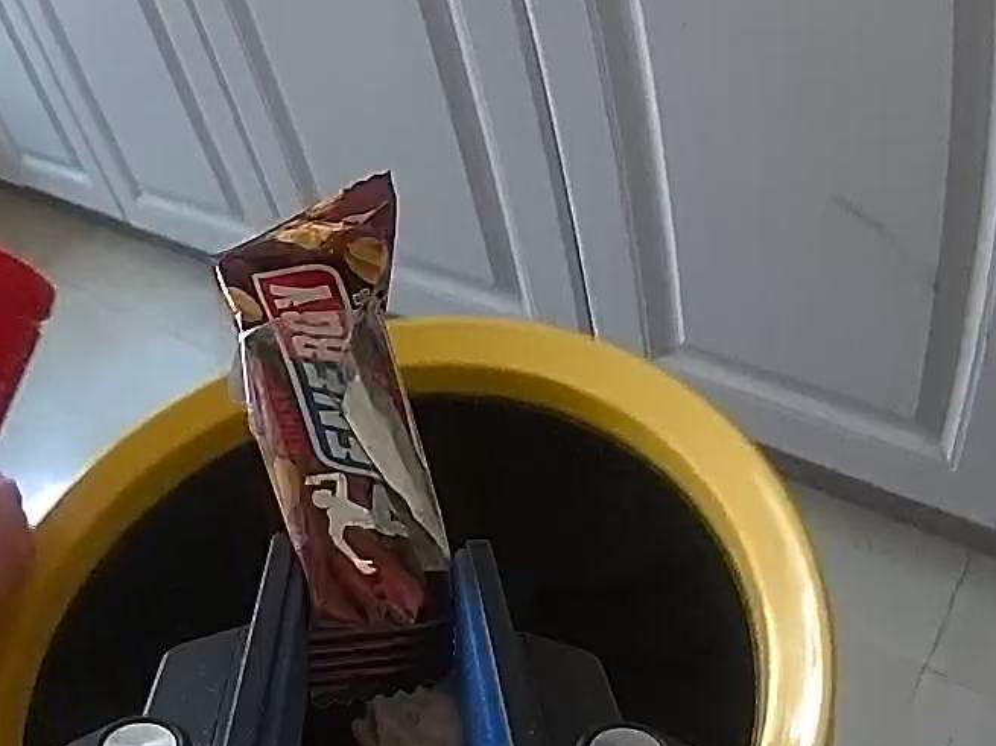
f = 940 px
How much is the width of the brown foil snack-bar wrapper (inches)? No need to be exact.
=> 1
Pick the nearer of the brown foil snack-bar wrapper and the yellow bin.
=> brown foil snack-bar wrapper
